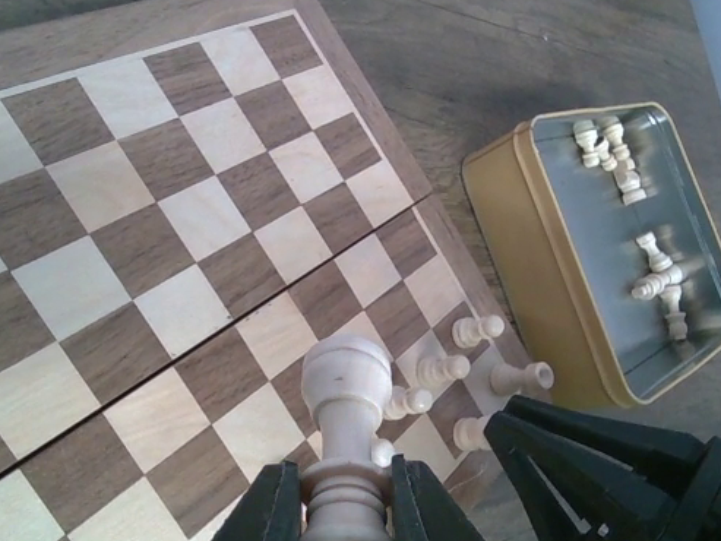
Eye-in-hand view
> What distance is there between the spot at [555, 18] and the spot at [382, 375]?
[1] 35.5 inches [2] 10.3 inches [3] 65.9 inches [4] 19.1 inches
[4] 19.1 inches
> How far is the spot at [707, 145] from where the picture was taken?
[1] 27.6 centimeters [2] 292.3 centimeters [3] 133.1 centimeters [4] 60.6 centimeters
[4] 60.6 centimeters
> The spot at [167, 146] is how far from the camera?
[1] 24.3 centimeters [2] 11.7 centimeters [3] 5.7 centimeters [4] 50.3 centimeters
[1] 24.3 centimeters
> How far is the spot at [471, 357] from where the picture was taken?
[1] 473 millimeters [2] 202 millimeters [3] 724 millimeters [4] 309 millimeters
[4] 309 millimeters
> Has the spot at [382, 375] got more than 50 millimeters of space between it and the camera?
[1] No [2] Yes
[2] Yes
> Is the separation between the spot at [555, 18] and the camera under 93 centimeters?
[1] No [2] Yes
[2] Yes
